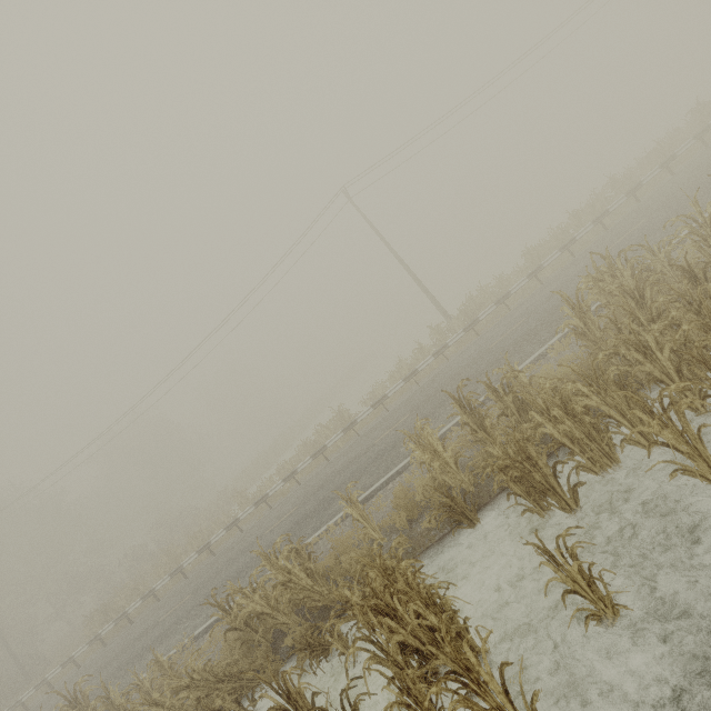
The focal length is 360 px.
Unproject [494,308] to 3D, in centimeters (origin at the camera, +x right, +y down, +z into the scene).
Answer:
(688, -233, 1753)

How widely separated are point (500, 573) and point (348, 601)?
251 cm

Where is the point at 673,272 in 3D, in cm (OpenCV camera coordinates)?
(669, -174, 748)

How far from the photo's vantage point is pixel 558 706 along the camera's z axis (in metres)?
3.72

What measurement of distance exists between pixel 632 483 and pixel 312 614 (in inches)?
259

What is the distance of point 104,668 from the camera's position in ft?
48.0

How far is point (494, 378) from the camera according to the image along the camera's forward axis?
10.9 meters

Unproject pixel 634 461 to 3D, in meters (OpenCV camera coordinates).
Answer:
(4.31, 1.64, 5.48)

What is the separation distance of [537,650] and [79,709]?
11.4 metres

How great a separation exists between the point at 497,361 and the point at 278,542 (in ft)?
28.3

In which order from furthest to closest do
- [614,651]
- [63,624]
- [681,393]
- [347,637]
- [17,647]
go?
[63,624] → [17,647] → [347,637] → [681,393] → [614,651]

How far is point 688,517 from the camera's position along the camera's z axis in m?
4.25

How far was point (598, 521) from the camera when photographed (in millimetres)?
5113

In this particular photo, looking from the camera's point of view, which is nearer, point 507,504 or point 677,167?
point 507,504

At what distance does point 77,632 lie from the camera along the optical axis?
31.8 metres

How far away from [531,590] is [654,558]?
1646 mm

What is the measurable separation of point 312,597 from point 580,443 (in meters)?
5.67

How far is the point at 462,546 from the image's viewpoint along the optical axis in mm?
6586

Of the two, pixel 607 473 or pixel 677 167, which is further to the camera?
pixel 677 167

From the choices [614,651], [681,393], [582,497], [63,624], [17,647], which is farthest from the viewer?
[63,624]

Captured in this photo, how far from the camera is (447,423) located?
1064cm

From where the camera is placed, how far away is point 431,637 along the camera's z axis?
422cm

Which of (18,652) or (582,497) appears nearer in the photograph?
(582,497)
